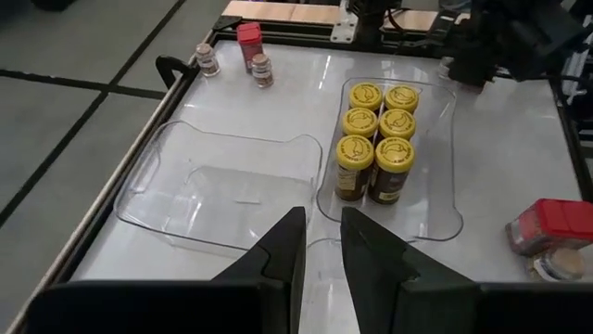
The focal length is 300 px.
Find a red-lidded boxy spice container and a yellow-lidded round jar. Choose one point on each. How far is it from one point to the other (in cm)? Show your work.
Red-lidded boxy spice container: pixel (552, 225), depth ~ 34.9 cm
Yellow-lidded round jar: pixel (355, 152), depth ~ 39.1 cm
Difference in the image plane ~ 24.2 cm
Depth difference = 39.1 - 34.9 = 4.2 cm
Total distance = sqrt(difference in the image plane**2 + depth difference**2) = sqrt(24.2**2 + 4.2**2) = 24.6 cm
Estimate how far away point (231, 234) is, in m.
0.46
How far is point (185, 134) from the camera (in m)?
0.59
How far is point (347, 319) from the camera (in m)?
0.39
